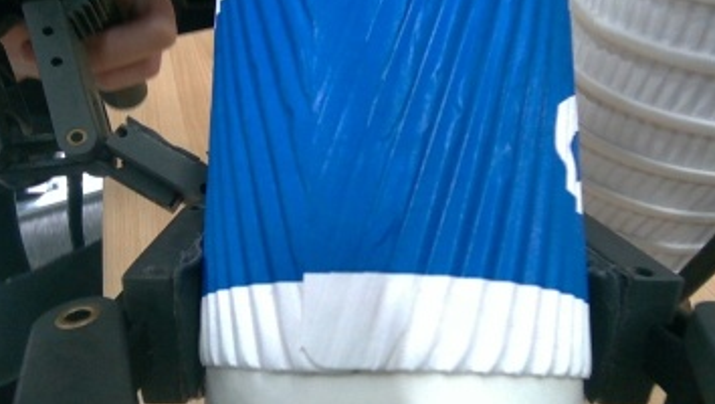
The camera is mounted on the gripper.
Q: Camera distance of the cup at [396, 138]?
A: 5.7 cm
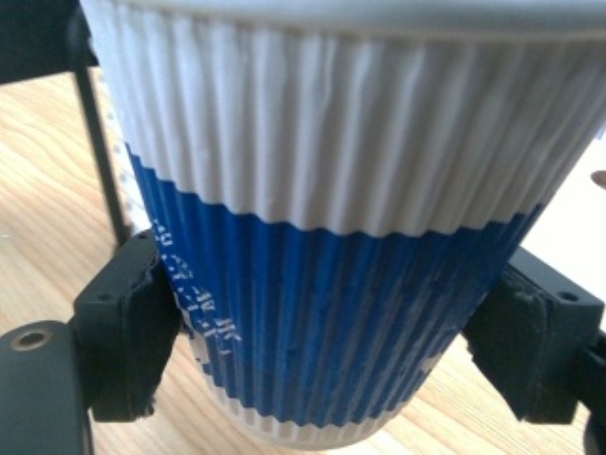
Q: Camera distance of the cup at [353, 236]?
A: 5.1 cm
